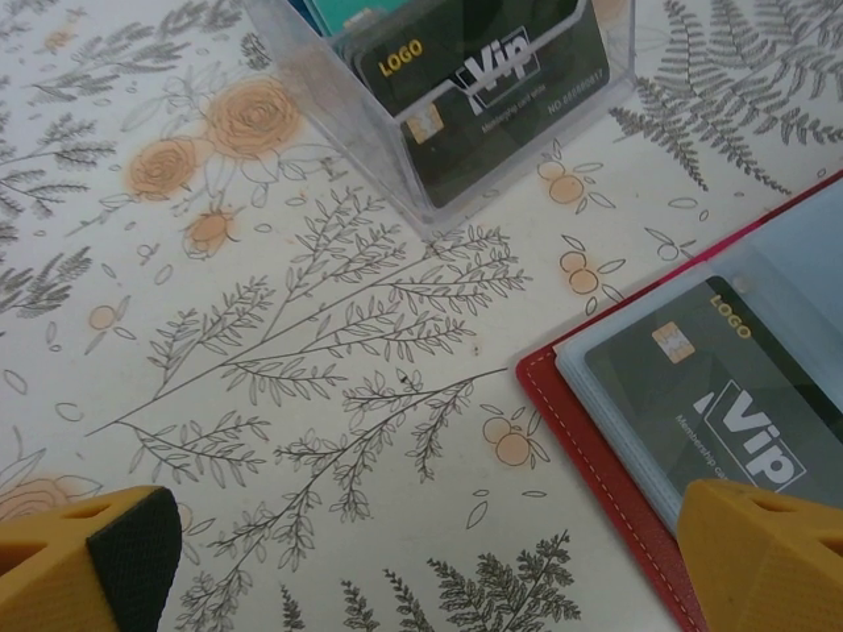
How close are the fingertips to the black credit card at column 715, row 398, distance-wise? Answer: Approximately 0.102m.
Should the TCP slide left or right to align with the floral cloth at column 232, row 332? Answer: The floral cloth? left.
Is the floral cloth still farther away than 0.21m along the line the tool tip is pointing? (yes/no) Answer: no
